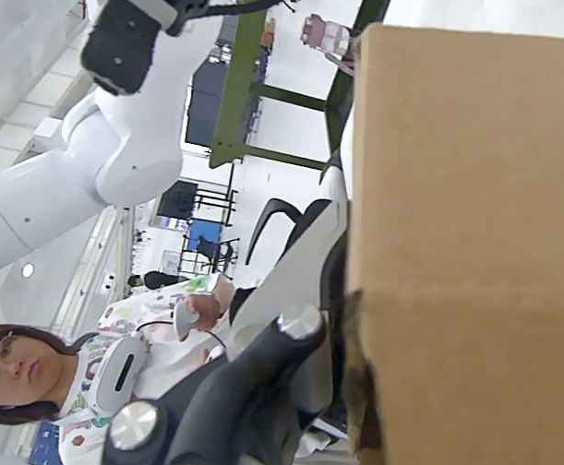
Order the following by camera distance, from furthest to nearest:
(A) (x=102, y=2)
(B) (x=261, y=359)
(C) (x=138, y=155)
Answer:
(C) (x=138, y=155)
(A) (x=102, y=2)
(B) (x=261, y=359)

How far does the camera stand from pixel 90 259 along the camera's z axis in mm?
6155

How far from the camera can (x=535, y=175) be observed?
0.228 ft

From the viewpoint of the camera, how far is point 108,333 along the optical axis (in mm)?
1052

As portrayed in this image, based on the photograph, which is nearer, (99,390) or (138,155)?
(138,155)

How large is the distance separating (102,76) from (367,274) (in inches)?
5.38

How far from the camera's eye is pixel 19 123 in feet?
20.158

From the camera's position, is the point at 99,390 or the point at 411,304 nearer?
the point at 411,304

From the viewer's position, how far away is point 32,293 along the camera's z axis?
18.751ft

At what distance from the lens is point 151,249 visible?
6211 mm

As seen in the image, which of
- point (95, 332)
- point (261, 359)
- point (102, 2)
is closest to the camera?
point (261, 359)

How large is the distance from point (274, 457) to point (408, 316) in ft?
0.118

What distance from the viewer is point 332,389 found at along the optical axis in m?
0.085

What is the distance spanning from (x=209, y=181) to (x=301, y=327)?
608.1 centimetres

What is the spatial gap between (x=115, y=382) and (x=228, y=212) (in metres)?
4.938

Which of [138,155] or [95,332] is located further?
[95,332]

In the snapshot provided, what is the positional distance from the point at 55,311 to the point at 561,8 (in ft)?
20.624

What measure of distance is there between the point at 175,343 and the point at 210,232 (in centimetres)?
490.3

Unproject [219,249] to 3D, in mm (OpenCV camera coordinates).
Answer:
(-772, 188, 5745)

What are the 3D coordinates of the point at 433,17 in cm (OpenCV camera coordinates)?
(13.8, -20.4, 37.8)

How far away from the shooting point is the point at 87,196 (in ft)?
1.664

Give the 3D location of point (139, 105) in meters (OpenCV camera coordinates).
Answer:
(-0.136, -0.123, 0.442)

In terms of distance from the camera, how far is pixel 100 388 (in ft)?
3.087
